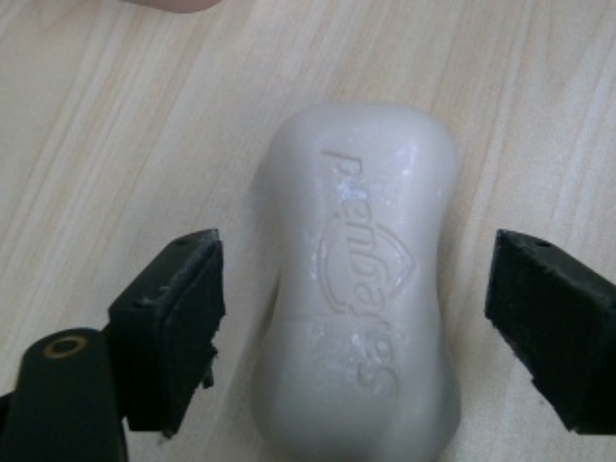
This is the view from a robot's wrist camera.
What's the distance to the surface at (174, 79) from the camera position in centimeters? A rough figure will do. Just the number.
Answer: 15
Quick one: depth of the surface at (351, 382) in centimeters? A rough figure will do. Just the number.
Answer: 9
How far does the surface at (218, 43) sit from the surface at (174, 79) in centimeters? A rough figure will do. Just the number.
Answer: 2
Estimate the distance from the camera to the surface at (484, 114). Answer in centimeters. A rough figure will do. Just the number.
Answer: 13
Compared with the surface at (218, 43), is the surface at (395, 297) closer to the camera?
Answer: yes
Judging from the image, how far is the surface at (395, 297) from the surface at (484, 114) in centimeters? A rough figure will do. Just the number.
Answer: 8
Need to know the nearer one: the surface at (10, 35) or the surface at (451, 314).
Answer: surface at (451, 314)
